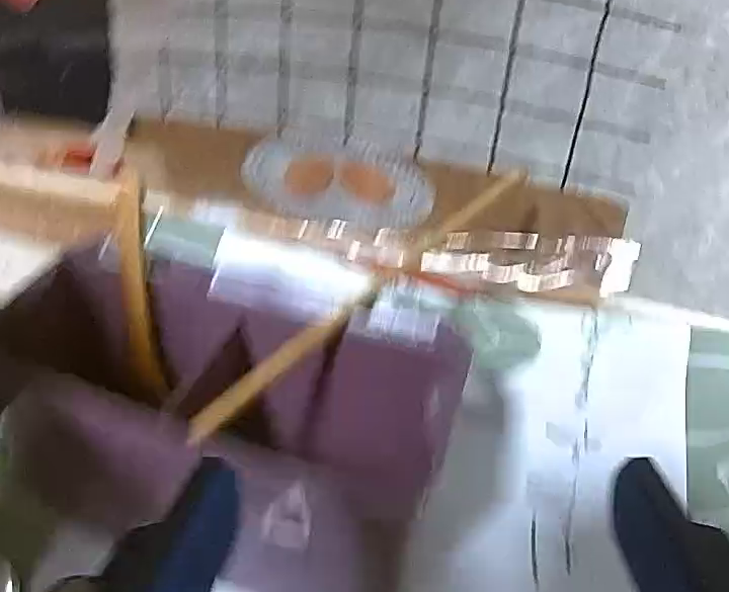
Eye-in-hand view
**Question:** Give the depth of the surface at (200, 517) relative to the camera. Round it.
**Answer:** 9 cm

**Question:** The surface at (485, 433) and the surface at (640, 36): which one is nearer to the camera?
**Answer:** The surface at (640, 36)

**Question:** Which one's nearer, the surface at (148, 424) or the surface at (493, 47)?
**Answer:** The surface at (148, 424)

**Question:** Distance of the surface at (563, 576) from the lens? Round it.
**Answer:** 26 cm

**Question:** Give me the depth of the surface at (624, 411). Round it.
**Answer:** 32 cm

